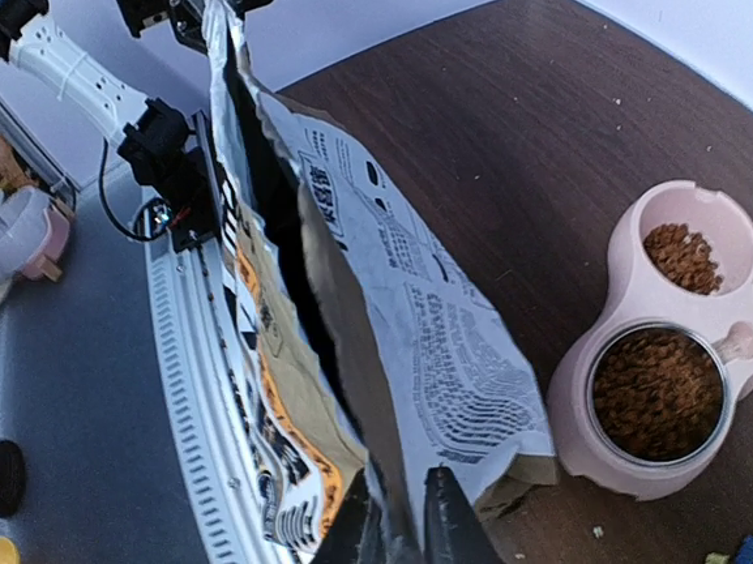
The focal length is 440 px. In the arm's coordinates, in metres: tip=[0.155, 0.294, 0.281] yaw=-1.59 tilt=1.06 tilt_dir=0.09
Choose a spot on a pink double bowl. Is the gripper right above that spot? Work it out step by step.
Pink double bowl: pixel (726, 321)
Going straight down, the gripper lands at: (469, 516)
Offset right in the picture ≈ 0.231 m
Offset up in the picture ≈ 0.112 m
Picture right, in the arm's axes = (cos(yaw), sin(yaw)) = (cos(-1.59), sin(-1.59)) = (-0.019, -1.000)
Picture up, in the arm's axes = (-sin(yaw), cos(yaw)) = (1.000, -0.019)
Move = offset right × picture right + offset up × picture up = 0.231 × (-0.019, -1.000) + 0.112 × (1.000, -0.019) = (0.108, -0.233) m
New position = tip + move = (0.155, 0.294) + (0.108, -0.233) = (0.263, 0.061) m
Distance to move = √(0.108² + (-0.233)²) = 0.257 m
Lined up (within 0.02 m)? 0.257 ≥ 0.02, so no
